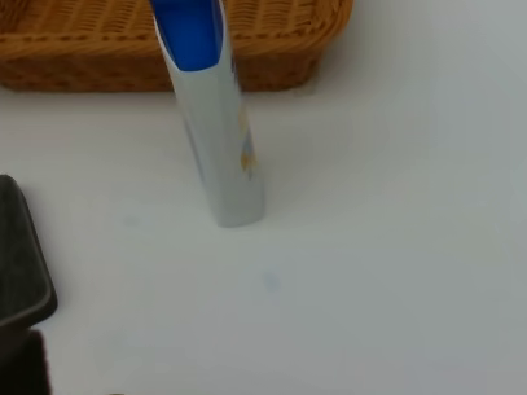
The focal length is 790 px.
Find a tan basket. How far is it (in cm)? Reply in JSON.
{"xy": [40, 4], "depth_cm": 63.1}
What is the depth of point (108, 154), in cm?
51.5
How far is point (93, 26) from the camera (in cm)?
60.8
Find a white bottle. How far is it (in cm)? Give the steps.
Location: (189, 17)
Edge pixels: (174, 93), (236, 79)
Apparent size = √((236 − 174)² + (93 − 79)²) = 64 px
Real size ≈ 3.1 cm
Depth = focal length × real size ÷ apparent size = 790 × 3.1 ÷ 64 = 38.3 cm
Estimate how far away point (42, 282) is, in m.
0.429
